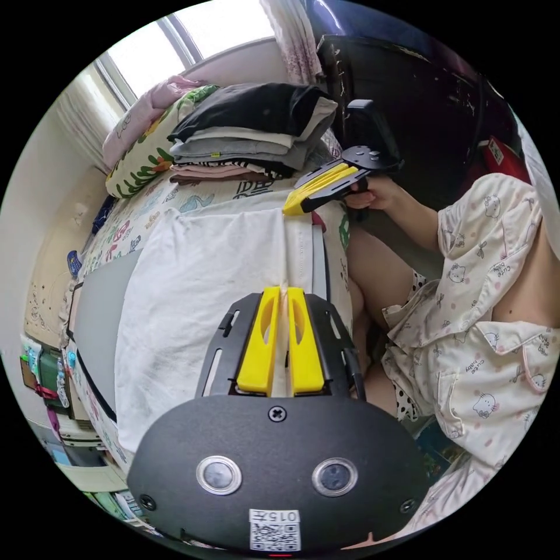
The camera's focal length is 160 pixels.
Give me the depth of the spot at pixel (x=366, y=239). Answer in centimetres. 56.4 centimetres.
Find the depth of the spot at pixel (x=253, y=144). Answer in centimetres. 37.5 centimetres.
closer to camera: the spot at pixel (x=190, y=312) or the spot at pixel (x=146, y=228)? The spot at pixel (x=190, y=312).
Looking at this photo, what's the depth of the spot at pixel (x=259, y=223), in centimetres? 33.7 centimetres.
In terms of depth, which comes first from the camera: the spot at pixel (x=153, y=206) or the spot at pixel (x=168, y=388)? The spot at pixel (x=168, y=388).
